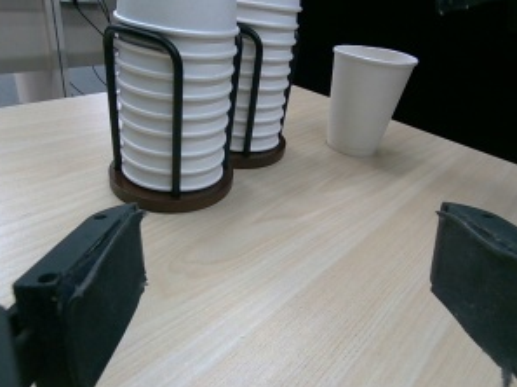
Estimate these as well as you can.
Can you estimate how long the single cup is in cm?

12.1 cm

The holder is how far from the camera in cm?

29.0 cm

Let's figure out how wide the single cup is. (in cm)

6.9 cm

